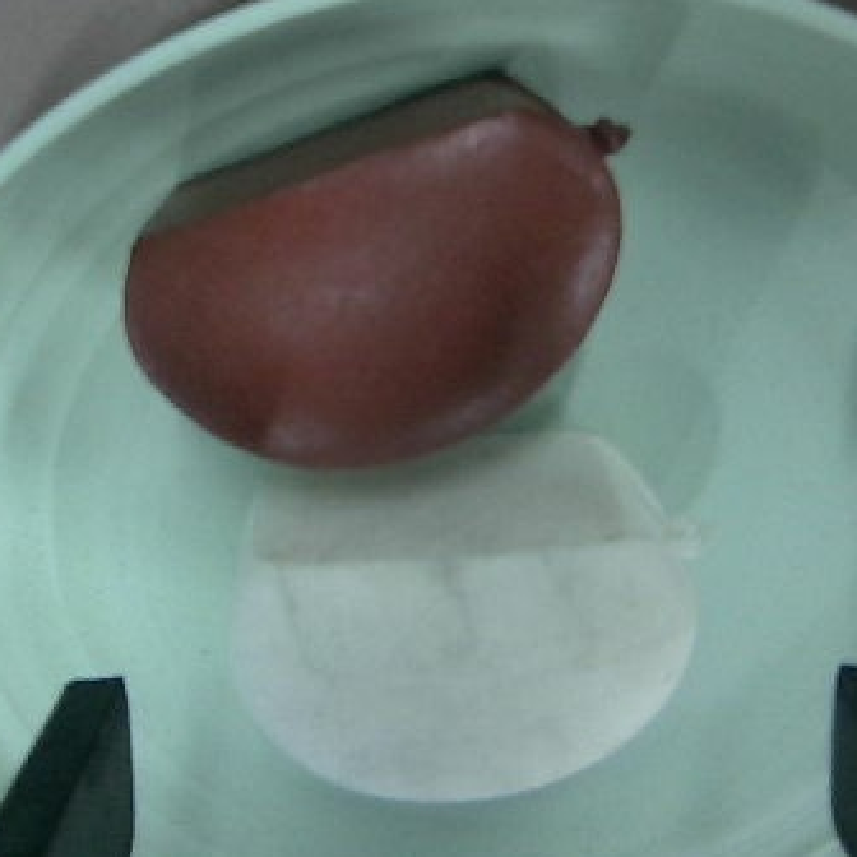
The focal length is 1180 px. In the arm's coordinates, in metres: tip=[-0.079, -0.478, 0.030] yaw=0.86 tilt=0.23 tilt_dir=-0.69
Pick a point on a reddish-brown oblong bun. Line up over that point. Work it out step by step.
Reddish-brown oblong bun: pixel (355, 294)
Spot straight below the gripper: (473, 709)
Error right in the picture ≈ -0.014 m
Error up in the picture ≈ 0.061 m
Picture right, in the arm's axes = (cos(yaw), sin(yaw)) = (cos(0.86), sin(0.86)) = (0.652, 0.758)
Picture up, in the arm's axes = (-sin(yaw), cos(yaw)) = (-0.758, 0.652)
Move = error right × picture right + error up × picture up = -0.014 × (0.652, 0.758) + 0.061 × (-0.758, 0.652) = (-0.055, 0.029) m
New position = tip + move = (-0.079, -0.478) + (-0.055, 0.029) = (-0.134, -0.449) m
Distance to move = √((-0.055)² + 0.029²) = 0.062 m
Lined up before moving (within 0.02 m)? 0.062 ≥ 0.02, so no
